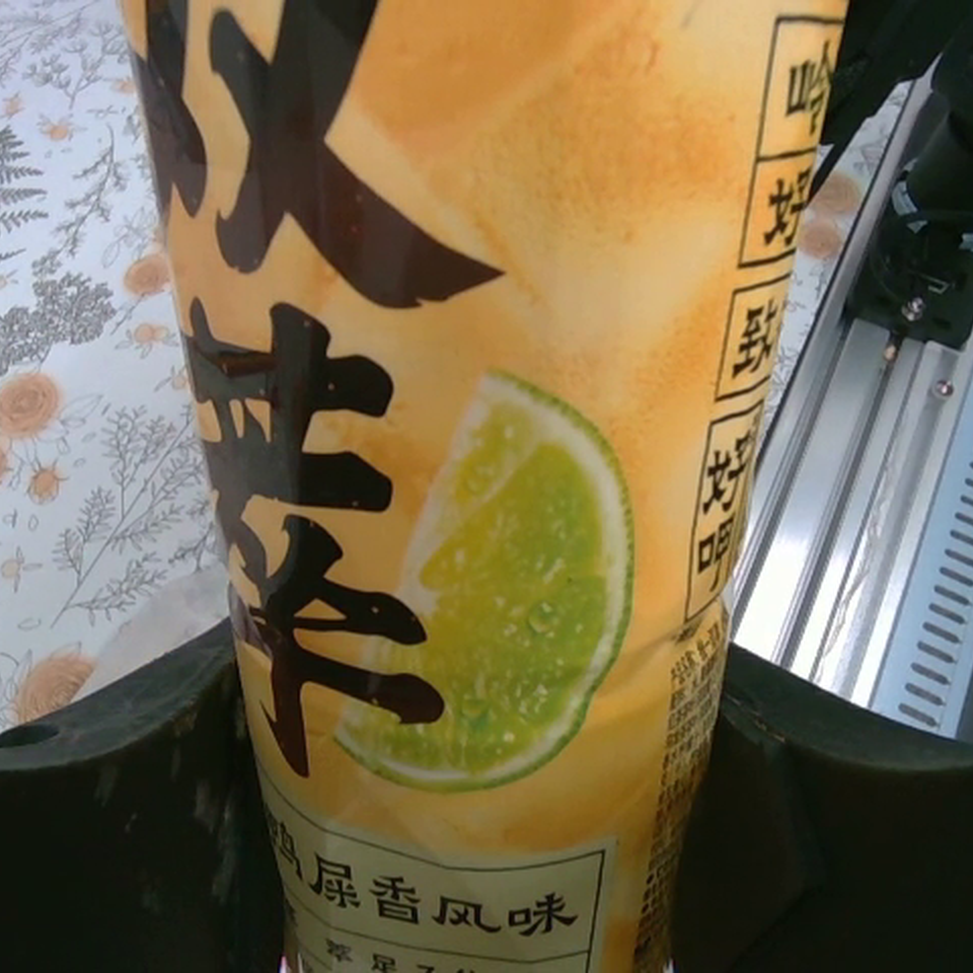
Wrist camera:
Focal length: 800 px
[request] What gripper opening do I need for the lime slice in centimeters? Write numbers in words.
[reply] Two centimetres
